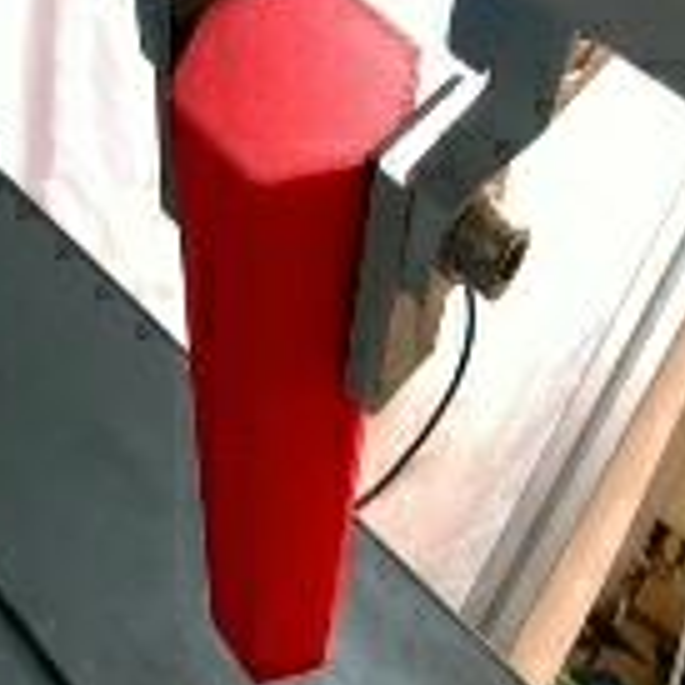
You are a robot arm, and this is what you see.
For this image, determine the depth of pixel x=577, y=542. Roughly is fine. It's roughly 0.58 m from the lens.
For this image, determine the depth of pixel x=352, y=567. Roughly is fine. It's roughly 0.53 m from the lens.
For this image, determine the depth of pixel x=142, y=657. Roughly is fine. It's roughly 0.47 m from the lens.
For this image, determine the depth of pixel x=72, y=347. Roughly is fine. It's roughly 0.59 m from the lens.
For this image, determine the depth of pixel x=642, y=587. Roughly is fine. It's roughly 5.13 m from the lens.
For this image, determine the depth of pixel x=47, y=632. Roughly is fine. It's roughly 0.47 m from the lens.
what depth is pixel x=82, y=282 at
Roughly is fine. It's 0.63 m away.
